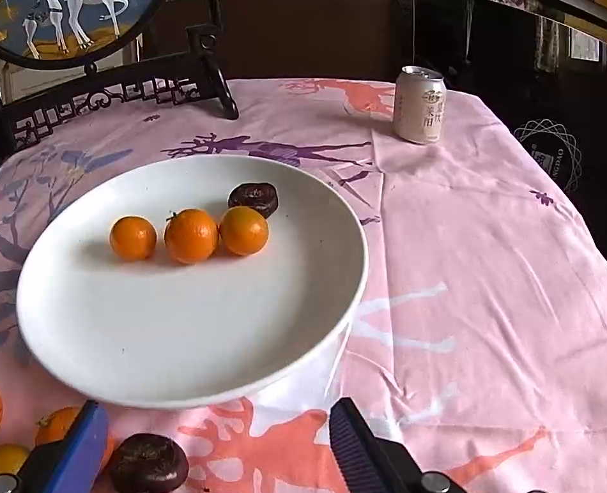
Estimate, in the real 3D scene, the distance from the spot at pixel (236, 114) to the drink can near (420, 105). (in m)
Approx. 0.249 metres.
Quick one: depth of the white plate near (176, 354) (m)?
Approx. 0.228 metres.
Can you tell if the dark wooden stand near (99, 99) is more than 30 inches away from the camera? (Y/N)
N.
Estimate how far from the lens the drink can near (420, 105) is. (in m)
Approx. 0.444 metres.
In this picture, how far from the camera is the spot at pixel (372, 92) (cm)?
Approx. 62.4 centimetres.
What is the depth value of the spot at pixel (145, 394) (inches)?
Approx. 7.8 inches.
